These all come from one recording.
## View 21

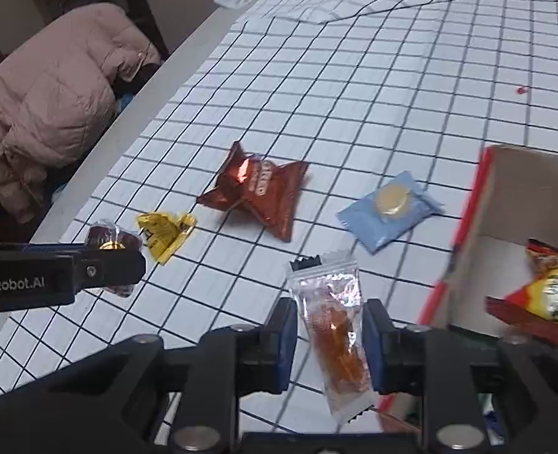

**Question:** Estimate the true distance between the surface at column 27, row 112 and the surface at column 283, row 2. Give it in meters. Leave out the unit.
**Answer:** 0.714

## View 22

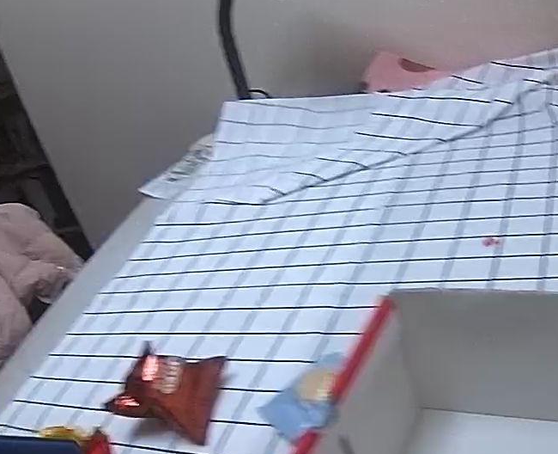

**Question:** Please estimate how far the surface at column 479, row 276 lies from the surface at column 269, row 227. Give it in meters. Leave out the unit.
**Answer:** 0.311

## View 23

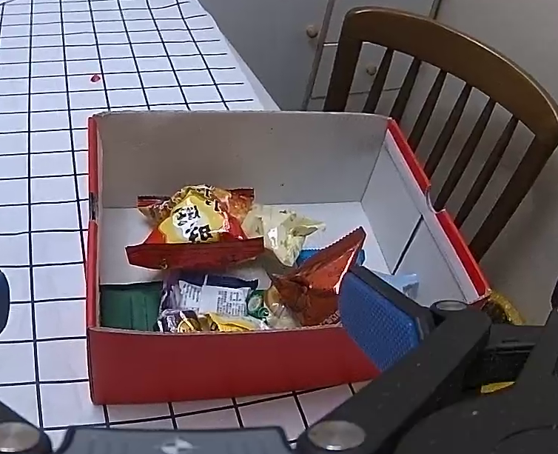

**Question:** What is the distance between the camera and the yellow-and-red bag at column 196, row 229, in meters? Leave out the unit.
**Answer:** 0.440

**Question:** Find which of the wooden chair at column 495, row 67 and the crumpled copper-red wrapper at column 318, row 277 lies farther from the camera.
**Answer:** wooden chair

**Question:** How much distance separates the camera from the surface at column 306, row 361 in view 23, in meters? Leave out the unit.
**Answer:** 0.377

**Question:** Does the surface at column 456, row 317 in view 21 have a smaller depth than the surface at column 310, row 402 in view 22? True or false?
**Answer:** true

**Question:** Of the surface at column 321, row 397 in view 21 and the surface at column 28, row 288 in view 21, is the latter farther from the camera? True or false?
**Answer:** false

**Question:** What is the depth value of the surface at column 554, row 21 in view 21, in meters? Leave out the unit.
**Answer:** 0.556

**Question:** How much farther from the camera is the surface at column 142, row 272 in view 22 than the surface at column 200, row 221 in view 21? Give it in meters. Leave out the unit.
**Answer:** 0.355

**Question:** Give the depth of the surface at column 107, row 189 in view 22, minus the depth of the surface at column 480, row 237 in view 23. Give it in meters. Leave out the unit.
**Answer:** 0.499

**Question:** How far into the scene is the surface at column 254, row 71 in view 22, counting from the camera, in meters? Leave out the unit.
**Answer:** 1.270

